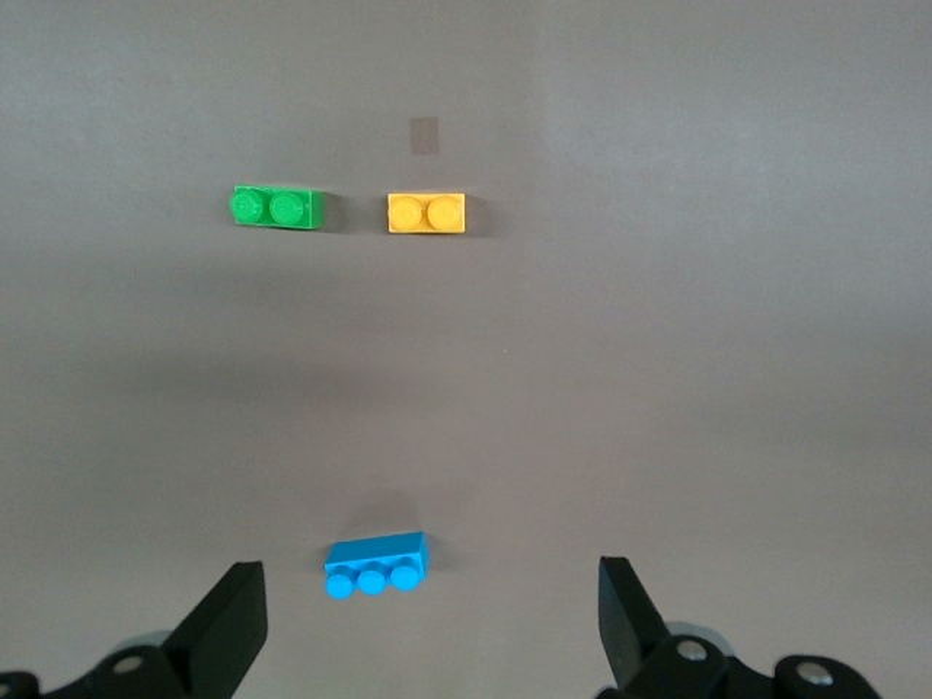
**Compared with the yellow block at (425, 213), is the green brick at (275, 207) further right or left in the photo?**
left

**What camera-frame translation would place the blue brick at (374, 565) exactly where the yellow block at (425, 213) is (left/right, up/down, forward/back)? Answer in inches. Positive means right and up and forward.**
[2.2, 12.5, -3.2]

**Which is it in the photo: is the green brick at (275, 207) up or down from the blue brick at (374, 565)?**
up

**Would the blue brick at (374, 565) turn out narrow enough for fingers spreading to 0.9 in? (Y/N)**
N

